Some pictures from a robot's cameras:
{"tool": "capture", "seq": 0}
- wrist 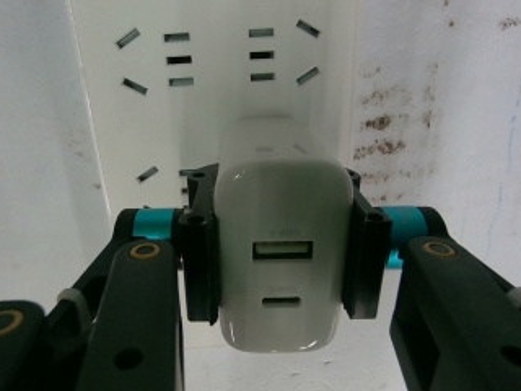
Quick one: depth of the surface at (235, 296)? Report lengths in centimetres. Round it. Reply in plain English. About 9 centimeters.
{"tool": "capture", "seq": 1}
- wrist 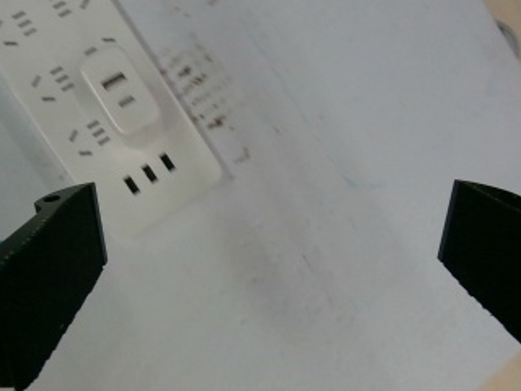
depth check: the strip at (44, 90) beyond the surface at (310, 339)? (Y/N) N
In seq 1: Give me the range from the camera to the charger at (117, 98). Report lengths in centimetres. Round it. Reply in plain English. It's about 22 centimeters away.
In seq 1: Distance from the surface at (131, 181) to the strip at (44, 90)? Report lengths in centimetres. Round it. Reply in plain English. Straight line: 8 centimeters.
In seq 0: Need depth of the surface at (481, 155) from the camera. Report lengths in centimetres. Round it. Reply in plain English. That's 16 centimeters.
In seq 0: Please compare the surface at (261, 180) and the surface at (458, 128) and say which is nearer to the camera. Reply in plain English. Should be the surface at (261, 180).
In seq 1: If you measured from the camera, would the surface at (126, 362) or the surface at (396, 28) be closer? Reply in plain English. Pretty sure it's the surface at (126, 362).
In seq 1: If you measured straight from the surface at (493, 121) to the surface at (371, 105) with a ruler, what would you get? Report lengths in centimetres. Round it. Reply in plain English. Just about 12 centimeters.
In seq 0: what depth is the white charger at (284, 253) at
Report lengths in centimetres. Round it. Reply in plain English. Roughly 9 centimeters.
